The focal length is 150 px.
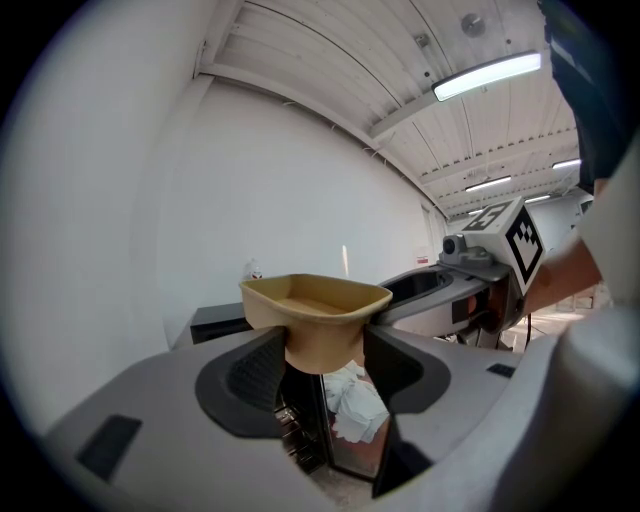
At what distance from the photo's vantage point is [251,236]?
2.628 feet

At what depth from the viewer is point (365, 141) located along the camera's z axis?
1.664 m

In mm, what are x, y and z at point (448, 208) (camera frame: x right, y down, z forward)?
(4801, -1746, 4656)

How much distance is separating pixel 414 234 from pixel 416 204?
93.9 centimetres

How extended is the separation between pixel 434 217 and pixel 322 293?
5.723 m

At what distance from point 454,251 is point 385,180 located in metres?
2.369

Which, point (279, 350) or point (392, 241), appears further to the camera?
point (392, 241)

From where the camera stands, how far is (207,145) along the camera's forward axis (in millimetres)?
655

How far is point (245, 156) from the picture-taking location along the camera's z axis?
81.4cm

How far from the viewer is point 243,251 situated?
0.762m

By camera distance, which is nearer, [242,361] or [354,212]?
[242,361]

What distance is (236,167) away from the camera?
2.541 feet

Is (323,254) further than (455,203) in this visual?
No

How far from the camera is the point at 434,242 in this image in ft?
12.662

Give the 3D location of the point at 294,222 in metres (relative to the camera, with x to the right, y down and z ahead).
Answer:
(-0.190, -0.214, 0.995)

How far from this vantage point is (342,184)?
4.542 ft

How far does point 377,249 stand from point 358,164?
105.3cm

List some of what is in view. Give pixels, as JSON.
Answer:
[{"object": "container", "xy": [318, 312]}]
